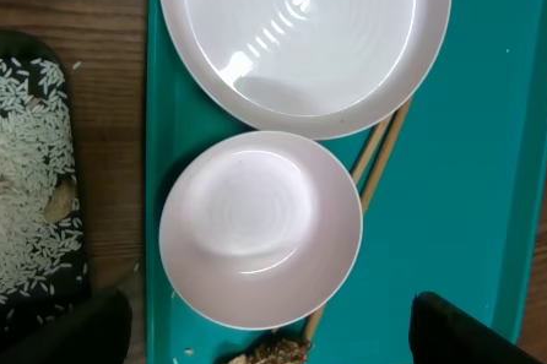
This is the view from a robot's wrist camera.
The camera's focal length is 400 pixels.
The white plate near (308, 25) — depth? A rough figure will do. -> Its depth is about 258 millimeters.
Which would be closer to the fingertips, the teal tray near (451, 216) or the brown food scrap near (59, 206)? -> The brown food scrap — that one's closer.
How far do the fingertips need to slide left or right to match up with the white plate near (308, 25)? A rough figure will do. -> Roughly 24 millimeters right.
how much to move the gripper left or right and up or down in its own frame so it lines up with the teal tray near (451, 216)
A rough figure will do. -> It's 143 millimeters right and 102 millimeters down in the gripper's frame.
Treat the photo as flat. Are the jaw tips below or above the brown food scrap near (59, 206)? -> In the photo, the jaw tips are below the brown food scrap near (59, 206).
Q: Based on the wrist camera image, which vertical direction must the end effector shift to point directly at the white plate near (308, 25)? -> The answer is up.
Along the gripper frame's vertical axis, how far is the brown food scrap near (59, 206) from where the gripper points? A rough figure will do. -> The gripper should go 57 millimeters down.
